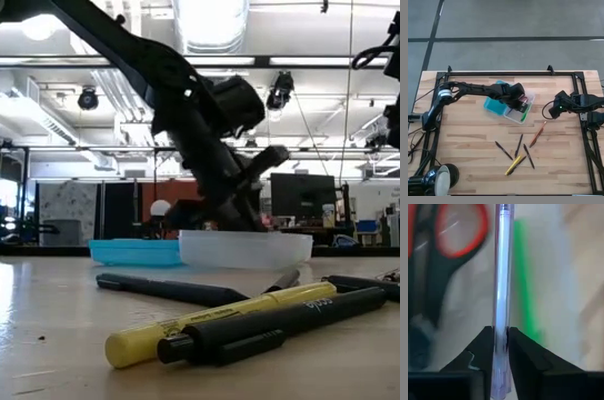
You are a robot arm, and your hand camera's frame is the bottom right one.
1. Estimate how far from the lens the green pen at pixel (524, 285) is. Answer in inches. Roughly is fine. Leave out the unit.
6
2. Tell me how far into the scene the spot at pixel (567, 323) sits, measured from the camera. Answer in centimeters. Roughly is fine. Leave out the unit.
18
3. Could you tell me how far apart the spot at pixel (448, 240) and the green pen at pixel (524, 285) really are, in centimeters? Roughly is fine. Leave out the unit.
7
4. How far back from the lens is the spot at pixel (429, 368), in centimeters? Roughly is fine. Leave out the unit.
10
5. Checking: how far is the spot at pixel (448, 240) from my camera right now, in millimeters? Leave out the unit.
105
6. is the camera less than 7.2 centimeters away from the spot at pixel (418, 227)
No
